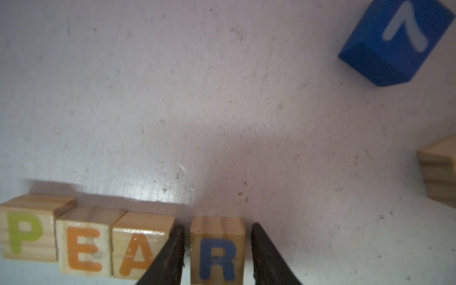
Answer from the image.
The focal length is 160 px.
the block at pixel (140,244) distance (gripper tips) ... 44mm
